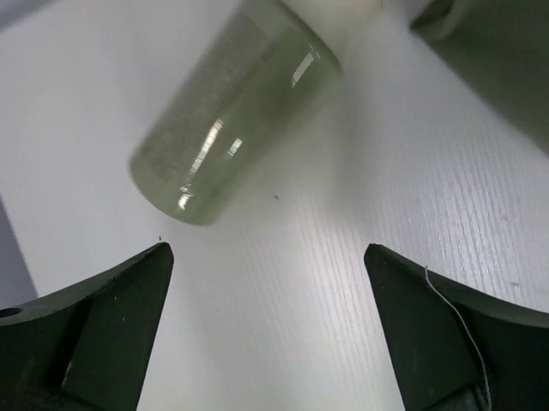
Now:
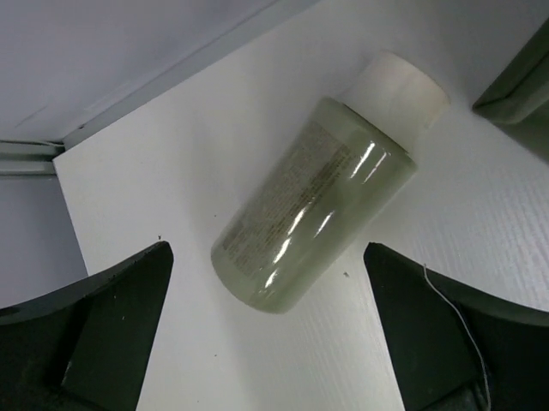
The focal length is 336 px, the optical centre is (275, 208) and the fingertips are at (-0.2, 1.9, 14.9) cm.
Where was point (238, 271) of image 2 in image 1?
[152, 174]
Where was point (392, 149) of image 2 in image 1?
[321, 50]
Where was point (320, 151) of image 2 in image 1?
[246, 46]
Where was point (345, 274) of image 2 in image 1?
[275, 197]
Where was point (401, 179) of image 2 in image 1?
[329, 87]
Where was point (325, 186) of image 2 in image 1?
[251, 85]
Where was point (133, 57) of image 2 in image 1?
out of view
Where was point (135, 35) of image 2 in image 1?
out of view
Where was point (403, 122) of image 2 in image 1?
[335, 24]
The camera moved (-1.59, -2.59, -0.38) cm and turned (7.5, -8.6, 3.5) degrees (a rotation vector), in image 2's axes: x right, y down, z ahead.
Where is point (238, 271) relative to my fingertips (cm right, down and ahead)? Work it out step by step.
In image 1: (152, 174)
Lens distortion: small
Corrected for the turn = (152, 174) rotated by (-7.5, 8.6, -3.5) degrees = (207, 224)
Disparity in y = 224 - 271 = -47 px
Pixels from centre = 224 - 208 = 16 px
Depth = (focal length * move down - pixels from centre * move ahead) / disparity = (336 * (-2.59) - 16 * (-0.38)) / (-47) = (-870.24 - (-6.08)) / (-47) = -864.16 / (-47) = 18.4 cm
Right of the camera = (x - centre x) * depth / focal length = (238 - 275) * 18.4 / 336 = -2.0 cm
Down from the camera = (y - centre y) * depth / focal length = (271 - 208) * 18.4 / 336 = 3.4 cm
From the fingertips = (right, down, depth) - fingertips = (-2.0, 3.4, 18.4) - (-0.2, 1.9, 14.9) = (-1.8, 1.5, 3.5) cm
Would closing now pinch that exact spot? no
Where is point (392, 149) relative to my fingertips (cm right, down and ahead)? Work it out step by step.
In image 1: (321, 50)
Lens distortion: small
Corrected for the turn = (321, 50) rotated by (-7.5, 8.6, -3.5) degrees = (362, 93)
Disparity in y = 93 - 149 = -56 px
Pixels from centre = 93 - 208 = -115 px
Depth = (focal length * move down - pixels from centre * move ahead) / disparity = (336 * (-2.59) - (-115) * (-0.38)) / (-56) = (-870.24 - 43.7) / (-56) = -913.94 / (-56) = 16.3 cm
Right of the camera = (x - centre x) * depth / focal length = (392 - 275) * 16.3 / 336 = 5.7 cm
Down from the camera = (y - centre y) * depth / focal length = (149 - 208) * 16.3 / 336 = -2.9 cm
From the fingertips = (right, down, depth) - fingertips = (5.7, -2.9, 16.3) - (-0.2, 1.9, 14.9) = (5.9, -4.8, 1.4) cm
Would closing now pinch that exact spot? no
